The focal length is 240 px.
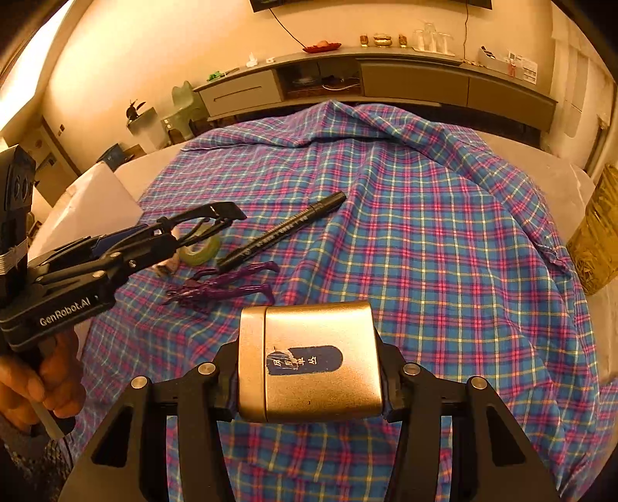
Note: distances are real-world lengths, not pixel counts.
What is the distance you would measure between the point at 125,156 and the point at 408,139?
3.57 meters

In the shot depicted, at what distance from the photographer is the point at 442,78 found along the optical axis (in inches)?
30.29

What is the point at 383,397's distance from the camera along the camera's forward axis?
0.07 m

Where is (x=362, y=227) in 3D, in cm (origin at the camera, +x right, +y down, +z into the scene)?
(4.8, -3.1, 20.6)

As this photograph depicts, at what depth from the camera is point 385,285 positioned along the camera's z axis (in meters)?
0.17

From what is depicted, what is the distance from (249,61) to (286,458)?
1.84m

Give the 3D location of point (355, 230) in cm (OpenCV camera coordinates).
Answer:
(4.1, -2.8, 20.5)

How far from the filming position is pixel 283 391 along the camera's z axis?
73mm

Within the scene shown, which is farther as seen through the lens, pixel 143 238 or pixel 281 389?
pixel 143 238

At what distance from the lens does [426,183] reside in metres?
0.21

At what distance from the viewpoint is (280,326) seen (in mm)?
86

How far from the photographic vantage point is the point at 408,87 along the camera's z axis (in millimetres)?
892

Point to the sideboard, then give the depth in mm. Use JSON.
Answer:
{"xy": [386, 77], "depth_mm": 889}

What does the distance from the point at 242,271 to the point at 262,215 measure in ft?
0.23

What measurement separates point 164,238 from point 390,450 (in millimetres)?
194

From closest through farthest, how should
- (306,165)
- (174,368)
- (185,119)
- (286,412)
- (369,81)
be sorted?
(286,412)
(174,368)
(306,165)
(369,81)
(185,119)

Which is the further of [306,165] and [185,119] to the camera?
[185,119]

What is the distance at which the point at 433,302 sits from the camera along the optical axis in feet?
0.51
